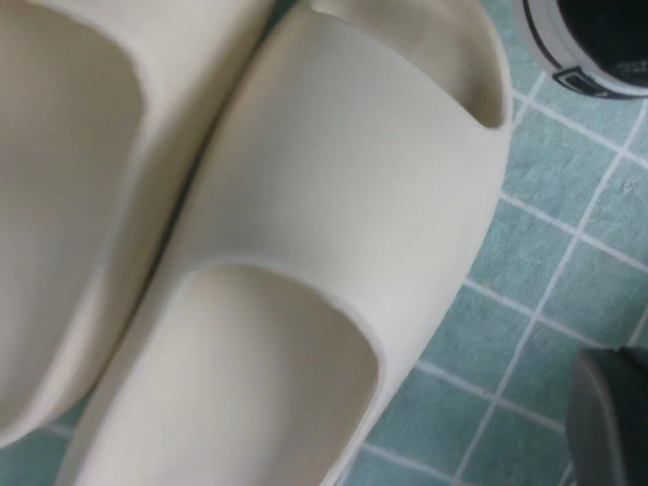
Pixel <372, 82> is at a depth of 0.196 m.
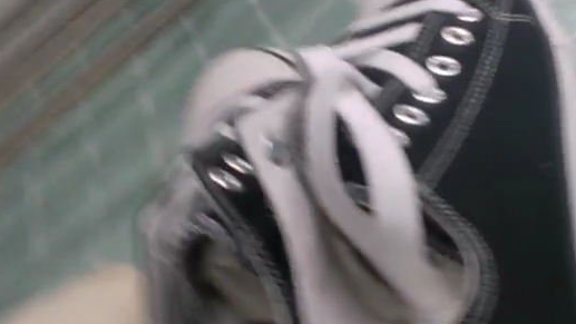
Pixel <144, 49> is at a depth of 0.663 m.
